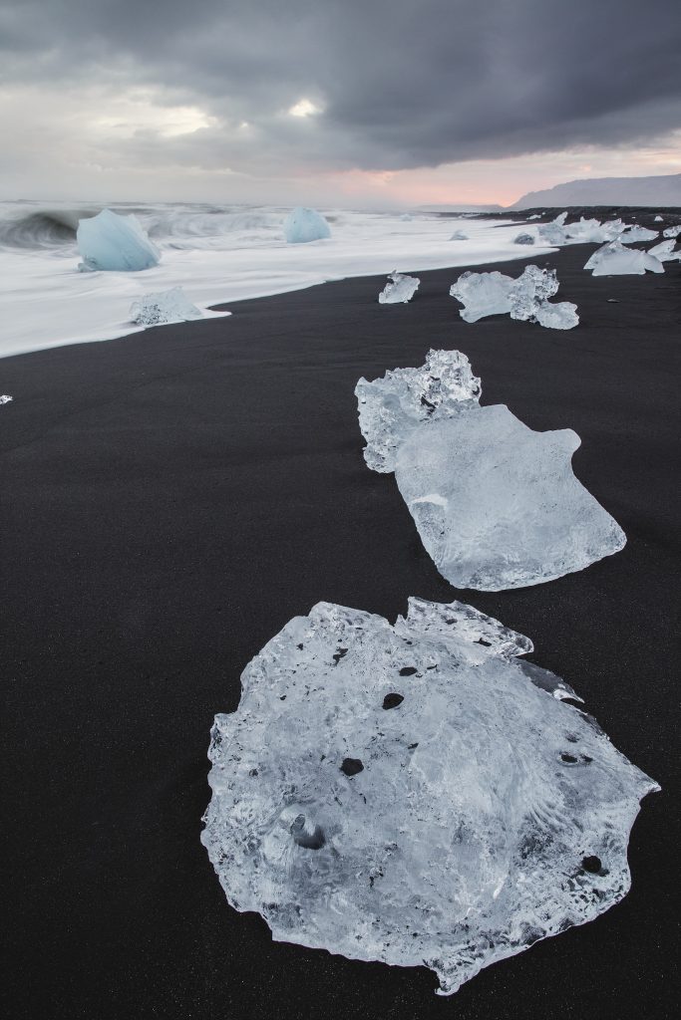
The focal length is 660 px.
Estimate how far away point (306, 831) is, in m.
1.115
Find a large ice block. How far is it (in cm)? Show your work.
Pixel: (416, 792)
Edge pixels: (210, 742), (627, 844)
Apparent size = √((627 − 210)² + (844 − 742)²) = 429 px
Physical size ≈ 75.0 cm
Depth = focal length × physical size / apparent size = 660 × 75.0 / 429 = 115.4 cm
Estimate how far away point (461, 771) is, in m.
1.134
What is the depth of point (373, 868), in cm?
109.3
